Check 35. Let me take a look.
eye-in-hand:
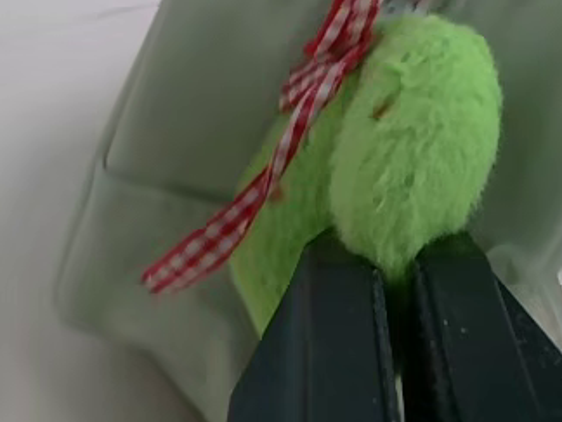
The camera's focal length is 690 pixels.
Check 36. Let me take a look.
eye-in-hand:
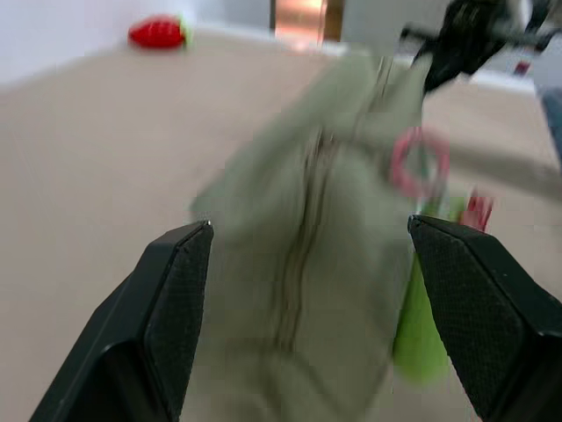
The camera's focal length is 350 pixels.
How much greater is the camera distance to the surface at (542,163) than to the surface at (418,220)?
With the surface at (418,220) set to zero depth, the surface at (542,163) sits at 33.3 centimetres.
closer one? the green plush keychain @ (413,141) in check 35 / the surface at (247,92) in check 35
The green plush keychain @ (413,141) in check 35 and the surface at (247,92) in check 35 differ in depth, and the closer of them is the green plush keychain @ (413,141) in check 35.
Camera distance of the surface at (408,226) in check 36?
The distance between the lens and the surface at (408,226) in check 36 is 10.9 centimetres.
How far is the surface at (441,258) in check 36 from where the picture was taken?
The surface at (441,258) in check 36 appears at a camera distance of 8.4 centimetres.
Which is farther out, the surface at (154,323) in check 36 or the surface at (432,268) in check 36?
As for the surface at (154,323) in check 36 and the surface at (432,268) in check 36, the farther away is the surface at (432,268) in check 36.
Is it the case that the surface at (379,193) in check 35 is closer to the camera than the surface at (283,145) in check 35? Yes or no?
Yes.
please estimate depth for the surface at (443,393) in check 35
The picture puts the surface at (443,393) in check 35 at a depth of 6.2 centimetres.
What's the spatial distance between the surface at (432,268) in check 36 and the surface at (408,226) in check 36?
As the crow flies, the surface at (432,268) in check 36 to the surface at (408,226) in check 36 is 2.3 centimetres.
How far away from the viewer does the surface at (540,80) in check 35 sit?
The camera is separated from the surface at (540,80) in check 35 by 10.8 centimetres.
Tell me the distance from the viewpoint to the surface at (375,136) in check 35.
In camera coordinates, the surface at (375,136) in check 35 has a depth of 8.2 centimetres.
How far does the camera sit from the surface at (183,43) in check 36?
Relative to the camera, the surface at (183,43) in check 36 sits at a depth of 69.6 centimetres.
